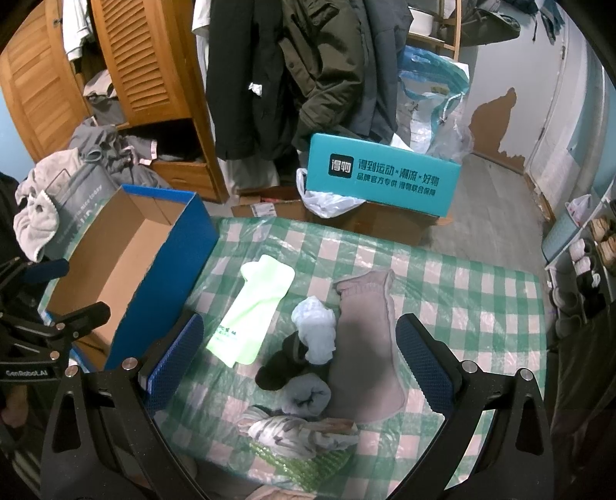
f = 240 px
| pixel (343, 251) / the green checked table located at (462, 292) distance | 22 centimetres. |
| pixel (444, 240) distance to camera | 82 centimetres. |
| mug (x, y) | Mug not visible. |
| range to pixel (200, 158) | 104 centimetres. |
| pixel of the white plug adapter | Not in the image. |
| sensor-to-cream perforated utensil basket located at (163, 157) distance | No cream perforated utensil basket in this image. |
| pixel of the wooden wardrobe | (143, 77) |
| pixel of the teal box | (381, 177) |
